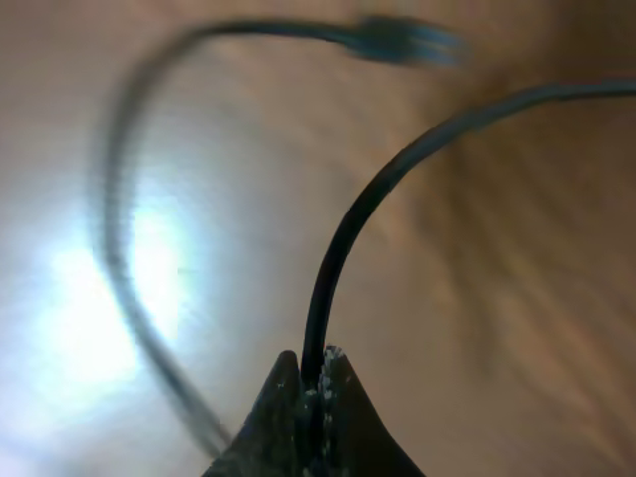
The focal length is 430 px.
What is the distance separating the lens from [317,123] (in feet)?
0.562

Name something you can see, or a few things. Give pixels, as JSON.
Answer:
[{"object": "black cable", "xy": [331, 259]}]

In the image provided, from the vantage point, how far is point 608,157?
0.575 feet

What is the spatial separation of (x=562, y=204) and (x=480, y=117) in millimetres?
51

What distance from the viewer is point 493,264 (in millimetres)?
186

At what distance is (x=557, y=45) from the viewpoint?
16.5 cm

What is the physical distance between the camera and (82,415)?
204mm

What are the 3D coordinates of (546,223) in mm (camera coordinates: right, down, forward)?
(95, -6, 182)

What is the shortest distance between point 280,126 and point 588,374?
17.6cm

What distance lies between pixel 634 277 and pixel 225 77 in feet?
0.622

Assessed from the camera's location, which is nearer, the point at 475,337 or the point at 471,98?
the point at 471,98

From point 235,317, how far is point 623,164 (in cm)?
17.3

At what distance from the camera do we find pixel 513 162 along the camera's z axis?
0.175 metres

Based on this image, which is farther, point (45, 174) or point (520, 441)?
point (520, 441)

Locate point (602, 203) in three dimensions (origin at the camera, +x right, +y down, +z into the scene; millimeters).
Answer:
(116, -14, 180)

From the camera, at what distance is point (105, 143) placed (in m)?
0.173

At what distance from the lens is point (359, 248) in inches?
7.22
